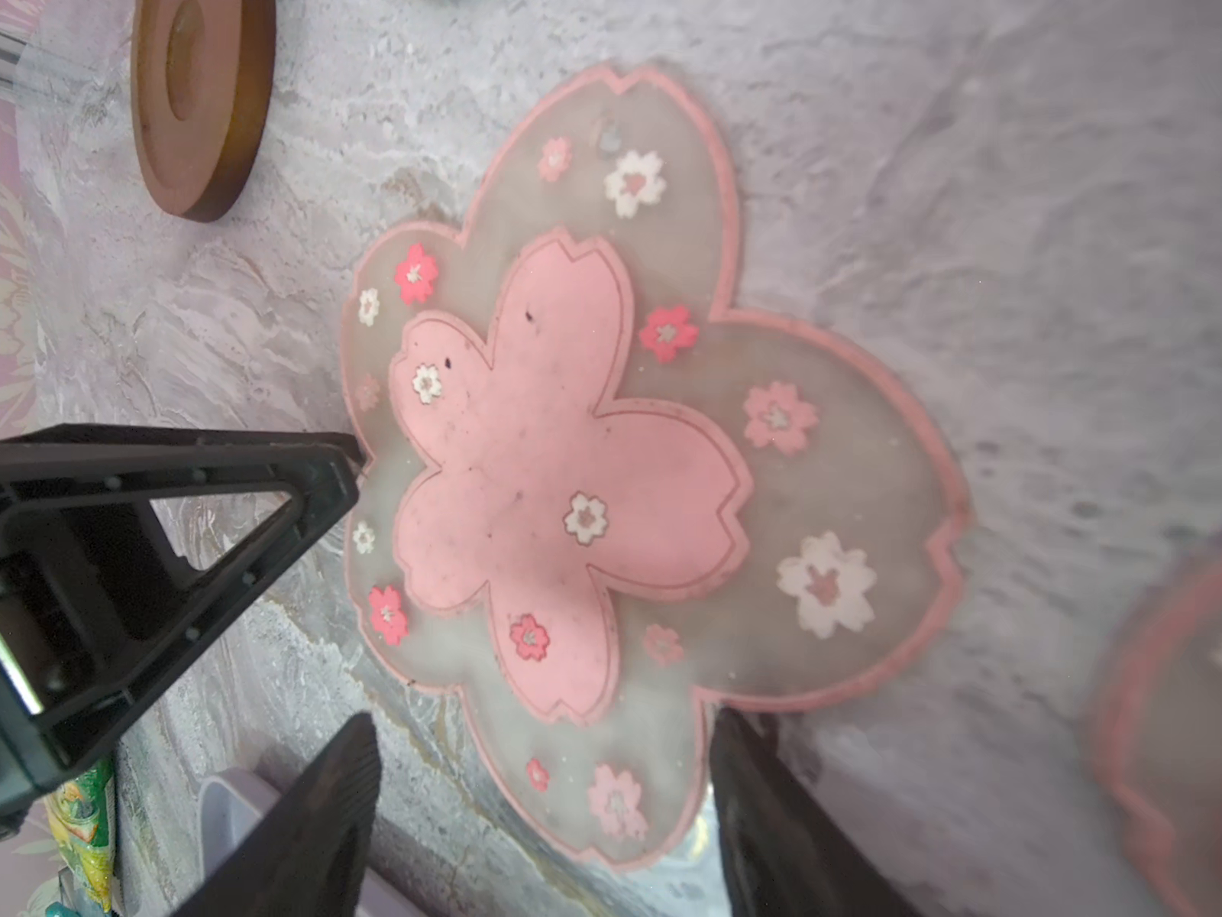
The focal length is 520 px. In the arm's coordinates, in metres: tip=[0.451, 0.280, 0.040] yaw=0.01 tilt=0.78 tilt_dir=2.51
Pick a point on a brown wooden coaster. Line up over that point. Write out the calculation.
Brown wooden coaster: at (201, 105)
Where the gripper would land: (594, 694)
Offset right in the picture ≈ -0.167 m
Offset up in the picture ≈ 0.169 m
Picture right, in the arm's axes = (cos(yaw), sin(yaw)) = (cos(0.01), sin(0.01)) = (1.000, 0.010)
Picture up, in the arm's axes = (-sin(yaw), cos(yaw)) = (-0.010, 1.000)
Move = offset right × picture right + offset up × picture up = -0.167 × (1.000, 0.010) + 0.169 × (-0.010, 1.000) = (-0.169, 0.167) m
New position = tip + move = (0.451, 0.280) + (-0.169, 0.167) = (0.282, 0.447) m
Distance to move = √((-0.169)² + 0.167²) = 0.238 m
Lined up to begin with (within 0.02 m)? 0.238 ≥ 0.02, so no
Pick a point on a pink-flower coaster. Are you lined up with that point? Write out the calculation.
Pink-flower coaster: at (564, 490)
Where the gripper would land: (594, 694)
Offset right in the picture ≈ -0.006 m
Offset up in the picture ≈ 0.041 m
Picture right, in the arm's axes = (cos(yaw), sin(yaw)) = (cos(0.01), sin(0.01)) = (1.000, 0.010)
Picture up, in the arm's axes = (-sin(yaw), cos(yaw)) = (-0.010, 1.000)
Move = offset right × picture right + offset up × picture up = -0.006 × (1.000, 0.010) + 0.041 × (-0.010, 1.000) = (-0.006, 0.041) m
New position = tip + move = (0.451, 0.280) + (-0.006, 0.041) = (0.445, 0.321) m
Distance to move = √((-0.006)² + 0.041²) = 0.041 m
Lined up (within 0.02 m)? 0.041 ≥ 0.02, so no
